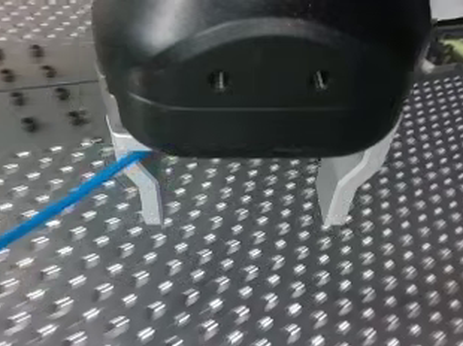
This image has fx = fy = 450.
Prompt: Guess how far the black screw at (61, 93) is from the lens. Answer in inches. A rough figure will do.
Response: Approx. 13 inches

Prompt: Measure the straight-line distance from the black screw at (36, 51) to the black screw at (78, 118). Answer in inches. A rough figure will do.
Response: Approx. 4 inches

